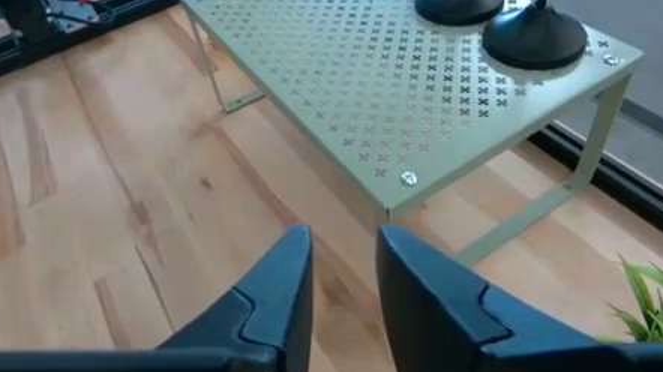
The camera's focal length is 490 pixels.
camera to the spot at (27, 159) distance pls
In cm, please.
52.1 cm
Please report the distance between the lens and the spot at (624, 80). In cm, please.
34.3 cm
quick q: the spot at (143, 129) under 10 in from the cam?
no
